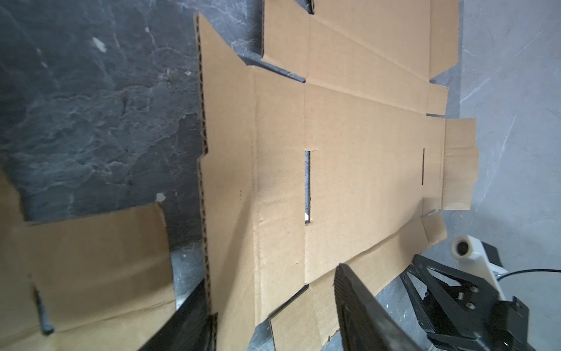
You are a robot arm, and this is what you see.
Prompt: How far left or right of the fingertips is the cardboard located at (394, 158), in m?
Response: For the cardboard located at (394, 158): 0.153 metres right.

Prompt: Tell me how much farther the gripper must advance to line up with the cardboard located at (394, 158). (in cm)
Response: About 17.2 centimetres, forward only.

